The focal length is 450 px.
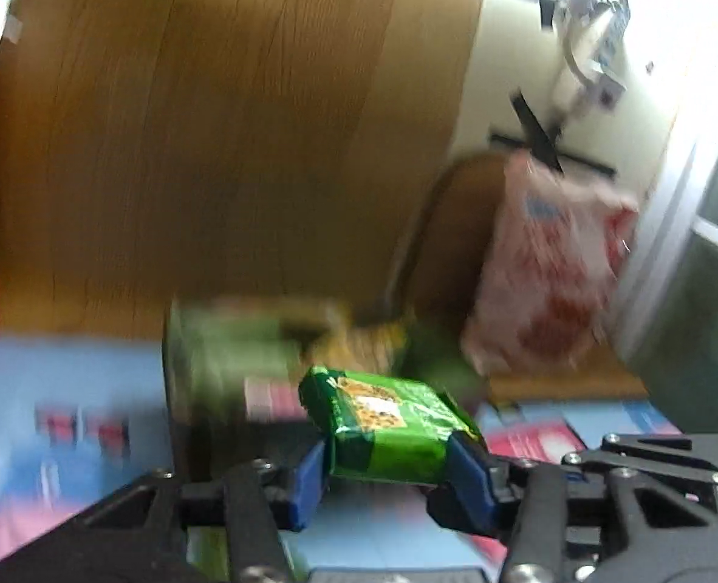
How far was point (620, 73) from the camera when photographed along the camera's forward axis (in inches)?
18.70

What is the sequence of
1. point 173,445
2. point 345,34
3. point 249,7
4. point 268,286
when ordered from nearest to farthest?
point 173,445 < point 249,7 < point 345,34 < point 268,286

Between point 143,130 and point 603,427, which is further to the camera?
point 603,427

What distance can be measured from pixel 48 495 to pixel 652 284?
0.759 meters

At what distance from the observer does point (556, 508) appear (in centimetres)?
7.1

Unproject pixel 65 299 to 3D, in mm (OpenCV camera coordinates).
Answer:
(-280, 0, 365)

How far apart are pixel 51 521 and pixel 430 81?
0.432 metres

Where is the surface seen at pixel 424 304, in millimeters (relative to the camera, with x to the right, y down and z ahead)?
(75, 15, 515)

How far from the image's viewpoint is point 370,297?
0.500m

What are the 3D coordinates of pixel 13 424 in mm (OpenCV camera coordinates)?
(-253, 86, 245)

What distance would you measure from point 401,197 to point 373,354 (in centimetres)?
17.3

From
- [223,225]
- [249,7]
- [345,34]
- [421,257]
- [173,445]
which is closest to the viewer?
[173,445]

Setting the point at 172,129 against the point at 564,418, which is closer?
the point at 172,129

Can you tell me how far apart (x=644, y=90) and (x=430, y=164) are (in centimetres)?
38.1

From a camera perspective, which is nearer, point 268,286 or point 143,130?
point 143,130

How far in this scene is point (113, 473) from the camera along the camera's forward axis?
0.792 feet

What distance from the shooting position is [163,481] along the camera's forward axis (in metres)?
0.090

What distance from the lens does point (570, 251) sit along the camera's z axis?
430 mm

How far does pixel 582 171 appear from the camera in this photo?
523 mm

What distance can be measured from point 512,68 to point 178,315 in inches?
16.18

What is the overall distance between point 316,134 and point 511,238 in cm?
21.4

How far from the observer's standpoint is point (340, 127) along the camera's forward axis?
1.215ft

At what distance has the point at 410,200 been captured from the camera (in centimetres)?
43.4
